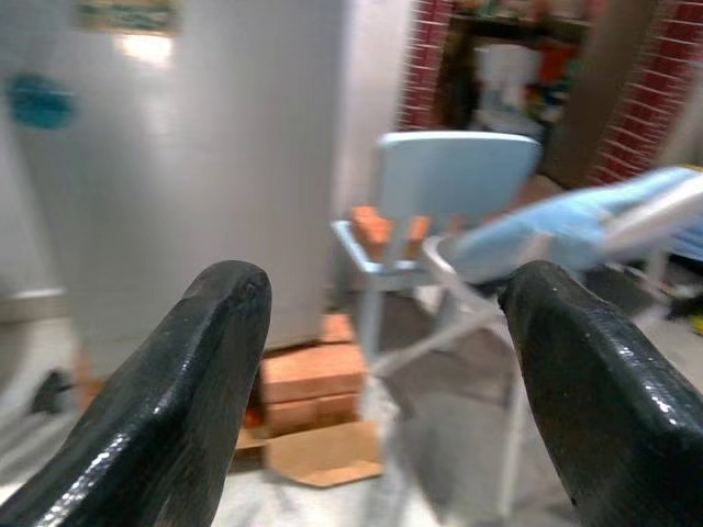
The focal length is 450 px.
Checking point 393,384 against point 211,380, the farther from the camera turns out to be point 393,384.
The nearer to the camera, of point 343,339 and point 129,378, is point 129,378.
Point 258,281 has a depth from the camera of 94 mm.
